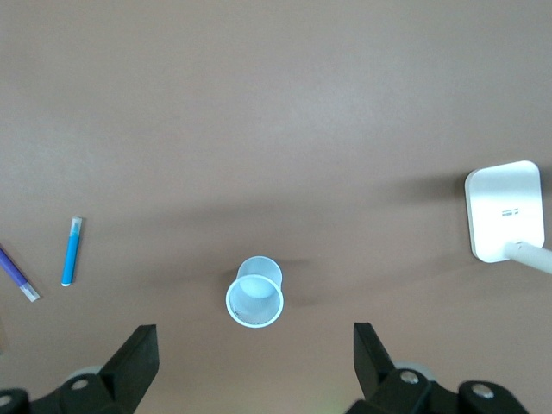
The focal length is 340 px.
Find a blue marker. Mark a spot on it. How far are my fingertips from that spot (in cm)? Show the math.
Where the fingertips would meet: pixel (256, 329), depth ≈ 16.4 cm
Blue marker: pixel (71, 250), depth ≈ 60.2 cm
Ahead = object depth - fingertip depth = 60.2 - 16.4 = 43.8 cm
Right of the fingertips ≈ -36.5 cm
Down from the fingertips ≈ 1.7 cm
Distance = √(ahead² + right² + down²) = √(43.8² + (-36.5)² + 1.7²) = 57.0 cm
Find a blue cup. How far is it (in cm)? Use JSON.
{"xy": [255, 294], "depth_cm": 60.9}
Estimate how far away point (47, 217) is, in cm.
60.7
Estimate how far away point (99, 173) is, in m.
0.590
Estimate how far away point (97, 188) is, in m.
0.595
